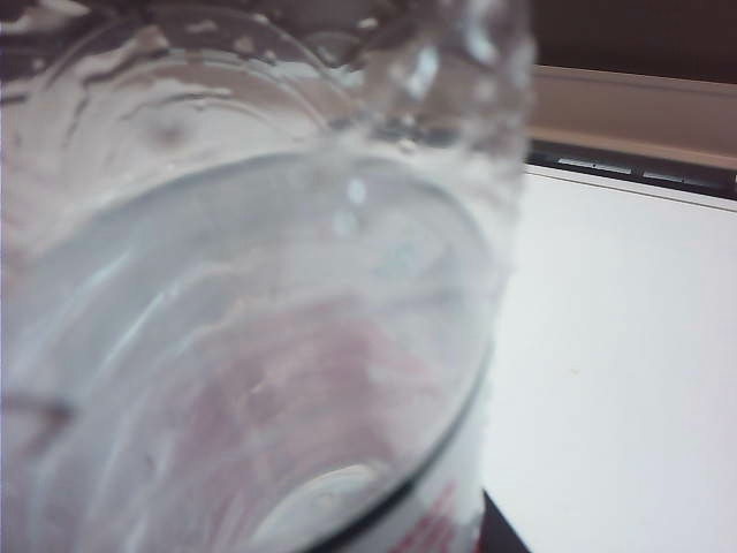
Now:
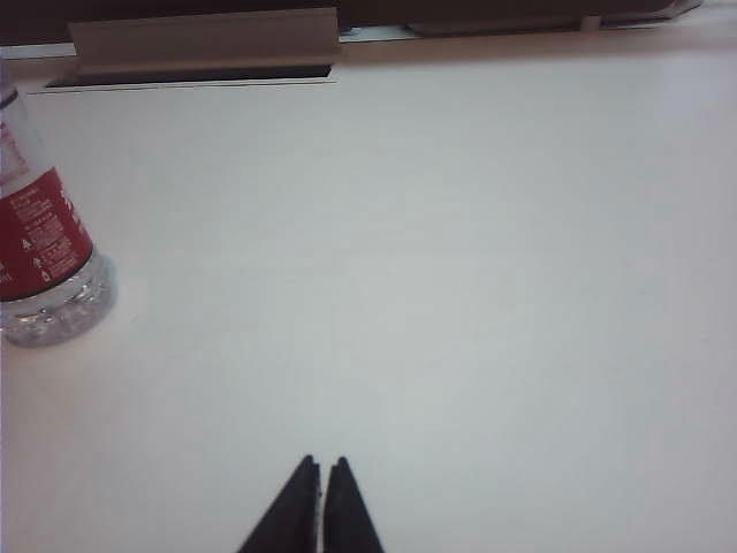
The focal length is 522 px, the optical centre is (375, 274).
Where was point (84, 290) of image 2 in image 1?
out of view
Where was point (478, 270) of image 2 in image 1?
out of view
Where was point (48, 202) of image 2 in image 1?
out of view
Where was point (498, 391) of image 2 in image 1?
out of view
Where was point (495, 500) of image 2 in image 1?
out of view
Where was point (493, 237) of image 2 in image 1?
out of view
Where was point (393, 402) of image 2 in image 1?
out of view
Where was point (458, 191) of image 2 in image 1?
out of view
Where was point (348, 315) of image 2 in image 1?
out of view
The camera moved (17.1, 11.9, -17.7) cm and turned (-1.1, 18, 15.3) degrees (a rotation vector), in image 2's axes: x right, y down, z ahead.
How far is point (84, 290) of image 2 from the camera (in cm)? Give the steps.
Match in image 1: out of view, so can't triangulate
Estimated depth ≈ 29.5 cm
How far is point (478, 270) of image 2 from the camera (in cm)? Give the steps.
Match in image 1: out of view, so can't triangulate
Estimated depth ≈ 31.7 cm
